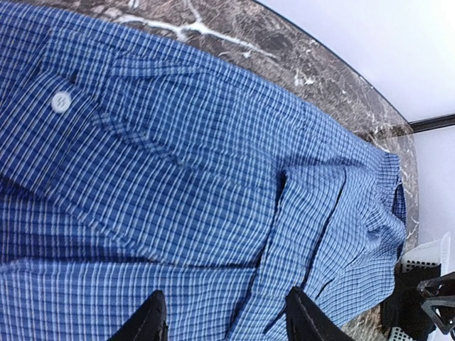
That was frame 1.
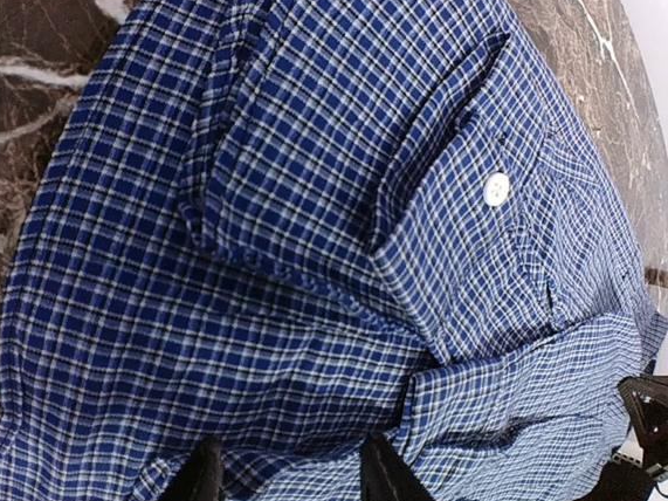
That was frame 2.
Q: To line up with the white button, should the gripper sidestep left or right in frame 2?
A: right
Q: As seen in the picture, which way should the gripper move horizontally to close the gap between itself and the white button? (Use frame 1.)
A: left
